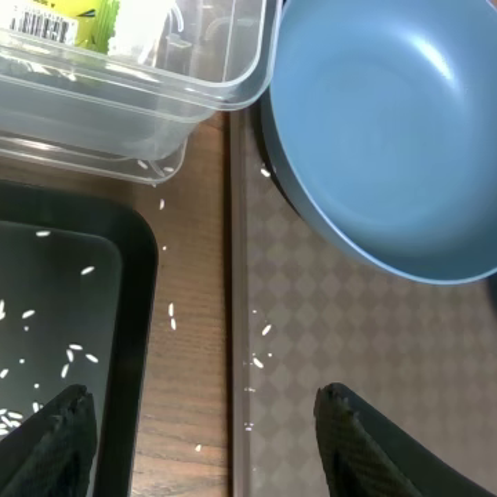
1. Work out how far the gripper fingertips are from the black tray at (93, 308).
[A] 3.1 cm
[B] 14.6 cm
[C] 6.8 cm
B
